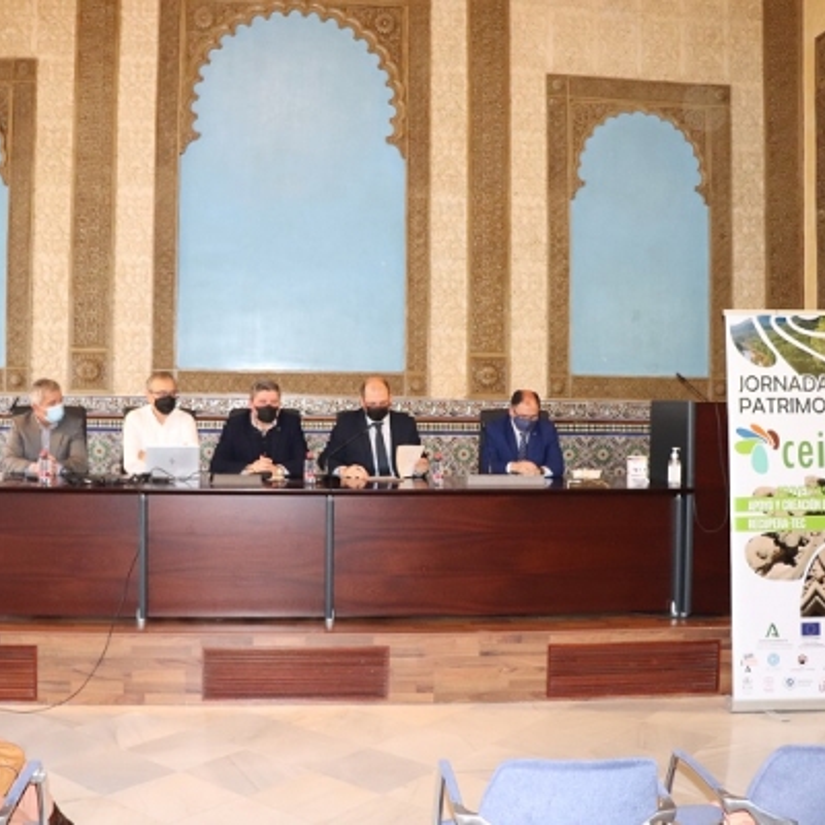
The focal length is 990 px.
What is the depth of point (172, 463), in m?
4.82
